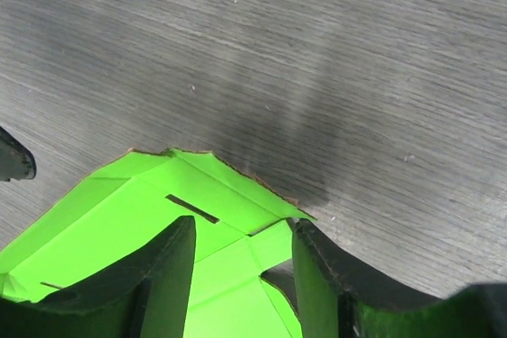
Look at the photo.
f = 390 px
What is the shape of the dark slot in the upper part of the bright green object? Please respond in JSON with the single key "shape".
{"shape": "narrow rectangle"}

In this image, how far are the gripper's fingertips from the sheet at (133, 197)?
It's 6.3 cm.

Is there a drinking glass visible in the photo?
No, there is no drinking glass visible in the photo.

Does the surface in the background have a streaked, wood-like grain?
Yes, it does.

